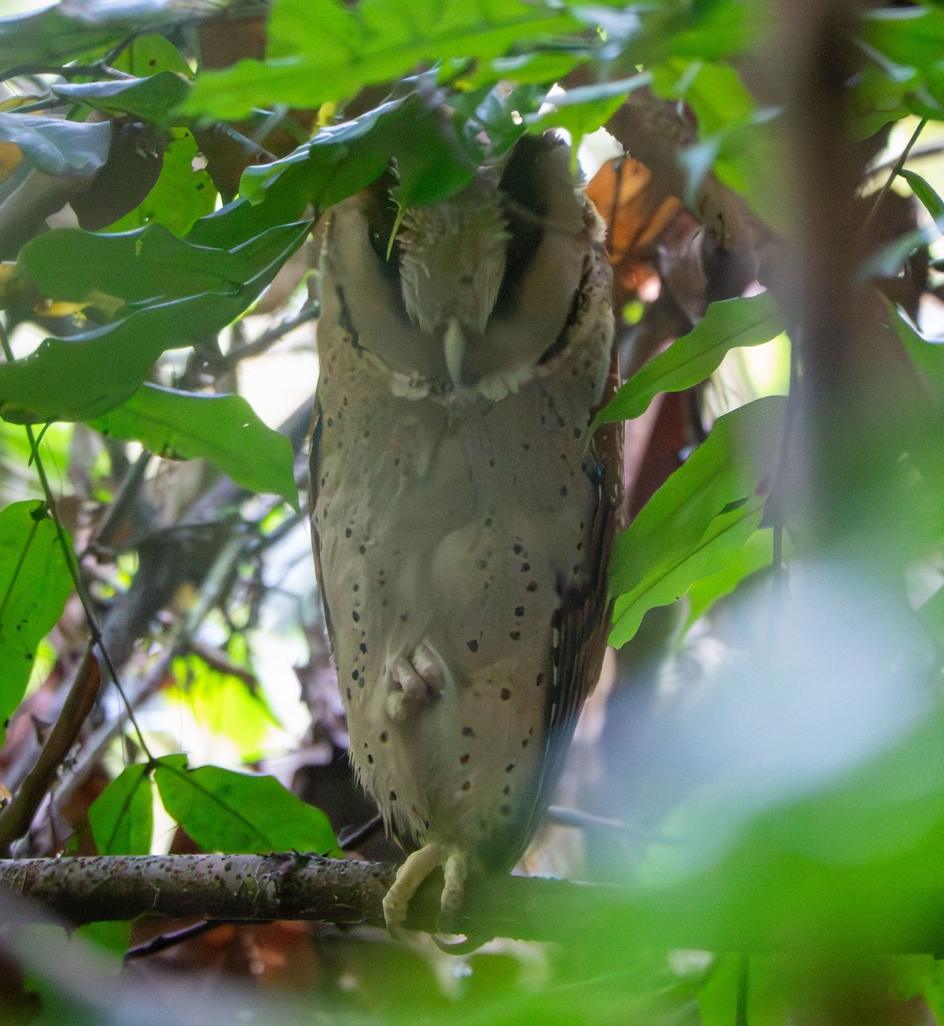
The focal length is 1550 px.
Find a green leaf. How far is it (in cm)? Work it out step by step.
Position in the image: (150, 265)
Opposite edges: (24, 268), (288, 255)
Size in the image = sqrt((288 - 24)^2 + (268 - 255)^2) = 264 px
Real size ≈ 6.9 cm
Depth = focal length * real size / size in the image = 1550 * 6.9 / 264 = 40.5 cm
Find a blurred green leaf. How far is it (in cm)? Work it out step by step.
Position in the image: (696, 515)
Opposite edges: (610, 642), (784, 400)
Size in the image = sqrt((784 - 610)^2 + (642 - 400)^2) = 298 px
Real size ≈ 8.4 cm
Depth = focal length * real size / size in the image = 1550 * 8.4 / 298 = 43.7 cm
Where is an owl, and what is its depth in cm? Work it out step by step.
Position in the image: (465, 498)
Opposite edges: (446, 917), (477, 173)
Size in the image = sqrt((477 - 446)^2 + (917 - 173)^2) = 745 px
Real size ≈ 25.6 cm
Depth = focal length * real size / size in the image = 1550 * 25.6 / 745 = 53.3 cm
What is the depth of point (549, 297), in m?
0.53
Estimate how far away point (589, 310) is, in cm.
54.0
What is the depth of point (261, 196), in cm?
40.4
